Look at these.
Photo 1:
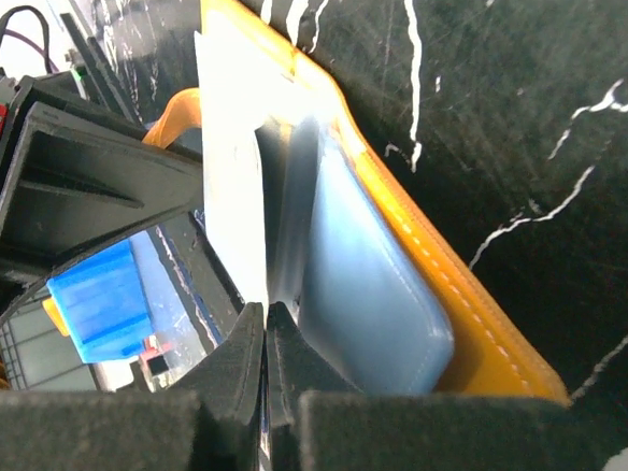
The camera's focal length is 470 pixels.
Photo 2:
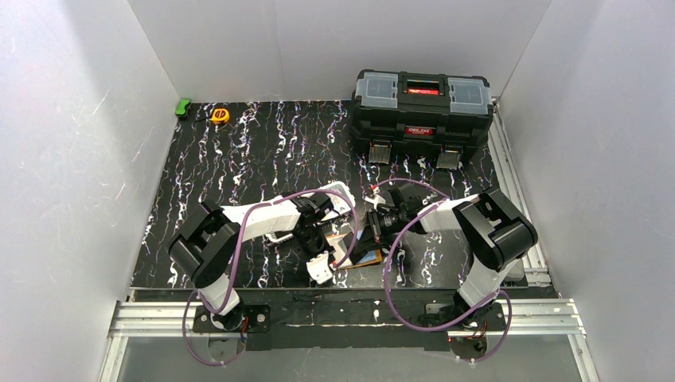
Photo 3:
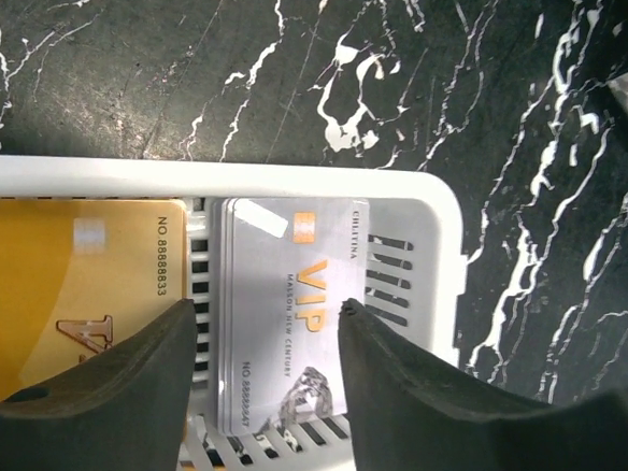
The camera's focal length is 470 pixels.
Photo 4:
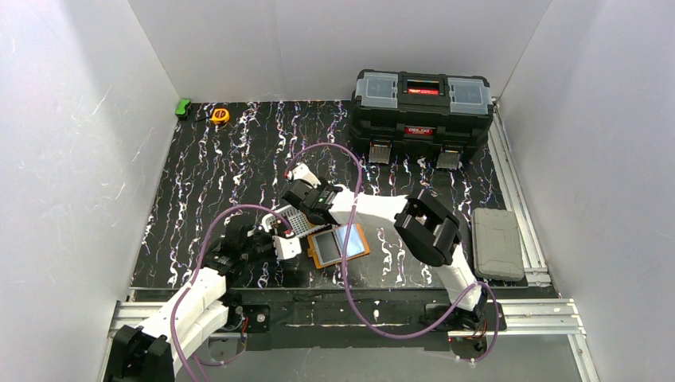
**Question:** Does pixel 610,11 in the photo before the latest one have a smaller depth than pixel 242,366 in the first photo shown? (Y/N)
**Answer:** N

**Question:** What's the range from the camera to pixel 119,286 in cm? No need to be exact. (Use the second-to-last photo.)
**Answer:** 14 cm

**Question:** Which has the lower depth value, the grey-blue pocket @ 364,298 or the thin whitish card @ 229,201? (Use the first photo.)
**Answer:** The grey-blue pocket

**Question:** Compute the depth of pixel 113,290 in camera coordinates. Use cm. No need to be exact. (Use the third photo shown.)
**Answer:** 14 cm

